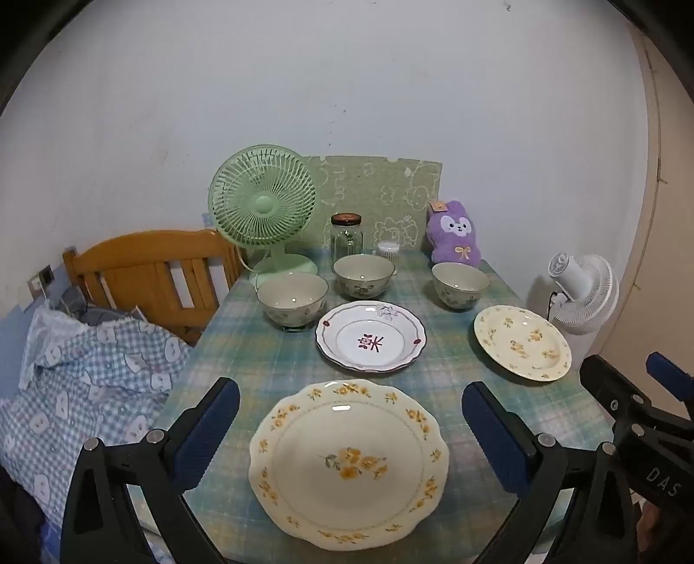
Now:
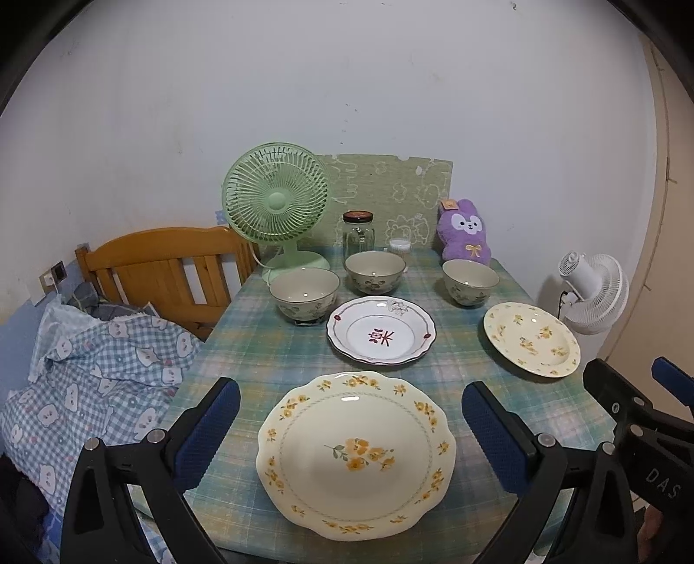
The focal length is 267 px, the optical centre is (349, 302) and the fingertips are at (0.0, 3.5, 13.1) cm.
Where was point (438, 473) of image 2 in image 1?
[431, 481]
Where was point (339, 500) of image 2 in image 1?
[333, 509]
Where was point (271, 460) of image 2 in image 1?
[263, 471]
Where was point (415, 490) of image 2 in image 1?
[409, 498]
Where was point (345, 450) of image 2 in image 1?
[337, 459]
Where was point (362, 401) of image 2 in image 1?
[354, 410]
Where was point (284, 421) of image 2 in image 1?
[276, 431]
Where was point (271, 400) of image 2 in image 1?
[262, 409]
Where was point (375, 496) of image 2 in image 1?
[370, 505]
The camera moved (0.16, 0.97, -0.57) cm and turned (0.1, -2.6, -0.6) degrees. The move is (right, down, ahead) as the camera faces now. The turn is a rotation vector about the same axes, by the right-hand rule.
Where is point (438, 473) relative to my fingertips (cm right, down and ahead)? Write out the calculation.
In image 1: (431, 481)
Lens distortion: too large to triangulate
Depth ≈ 22.2 cm
Right of the camera ≈ 9.1 cm
Down from the camera ≈ 17.5 cm
Offset = (right, down, depth) - fingertips = (9.1, 17.5, 22.2) - (0.0, 3.5, 13.1) = (9.1, 14.0, 9.1) cm
Between the fingers? no
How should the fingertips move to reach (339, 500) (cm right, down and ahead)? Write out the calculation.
In image 1: (333, 509)
Lens distortion: too large to triangulate
Depth ≈ 21.8 cm
Right of the camera ≈ -1.1 cm
Down from the camera ≈ 20.1 cm
Offset = (right, down, depth) - fingertips = (-1.1, 20.1, 21.8) - (0.0, 3.5, 13.1) = (-1.1, 16.6, 8.7) cm
Between the fingers? no
